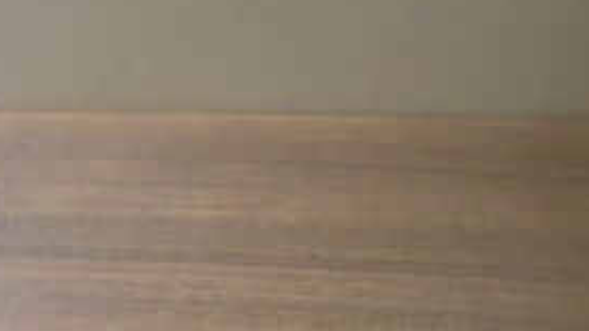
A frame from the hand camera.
(1) So how far away from us is the surface at (376,142) in this picture, in centimeters? A rough figure will do.
Solution: about 58 cm
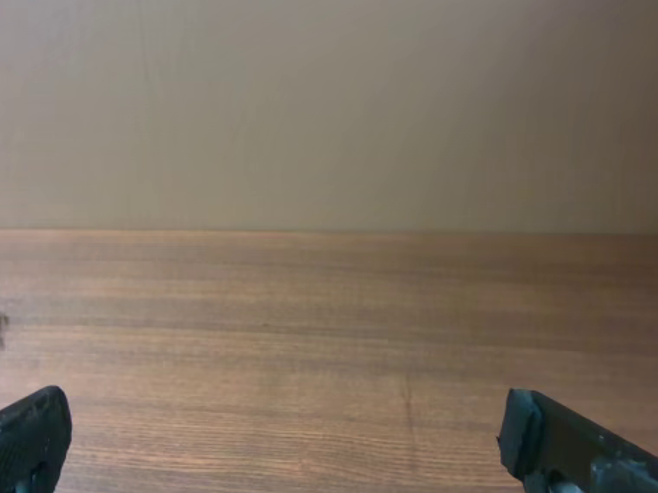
(2) So how far away from us is the surface at (461,231) in this picture, in centimeters? A rough figure will do.
Solution: about 64 cm
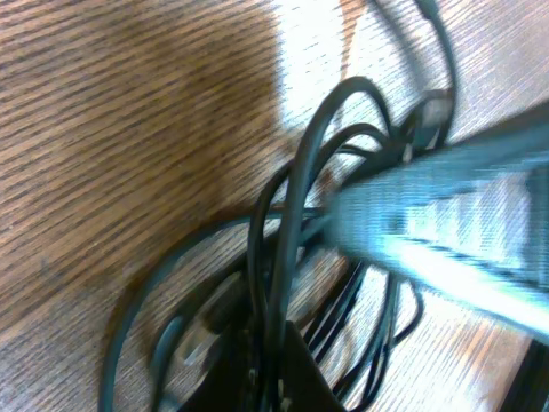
(3) So how far away from us is the surface at (14,47) in this picture, in centimeters? A rough figure will do.
Solution: about 9 cm
